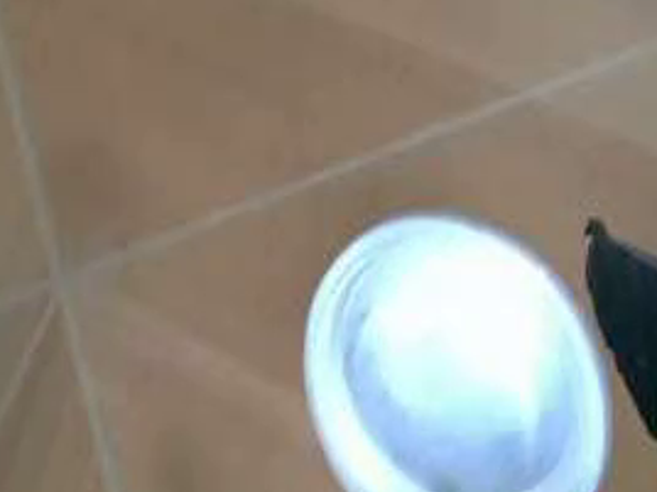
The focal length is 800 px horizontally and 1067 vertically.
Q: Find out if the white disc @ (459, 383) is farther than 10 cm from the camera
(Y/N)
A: Y
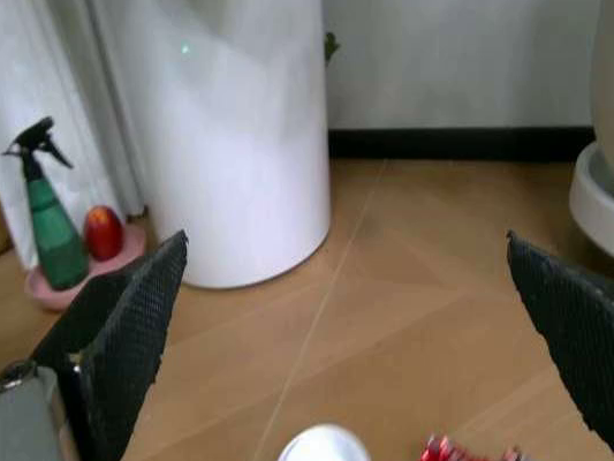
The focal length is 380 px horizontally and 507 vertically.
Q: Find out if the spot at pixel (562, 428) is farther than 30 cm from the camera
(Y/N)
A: Y
